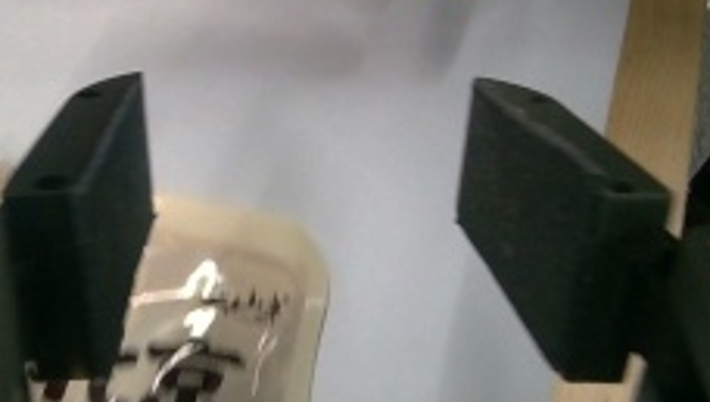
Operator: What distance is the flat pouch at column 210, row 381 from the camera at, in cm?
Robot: 13.2
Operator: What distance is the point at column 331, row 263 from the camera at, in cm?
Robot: 16.6
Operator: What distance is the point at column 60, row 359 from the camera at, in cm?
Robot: 7.9
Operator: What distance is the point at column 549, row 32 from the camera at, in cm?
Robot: 21.8
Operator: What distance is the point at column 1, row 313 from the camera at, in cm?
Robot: 6.0
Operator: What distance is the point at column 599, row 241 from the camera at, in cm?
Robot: 8.2
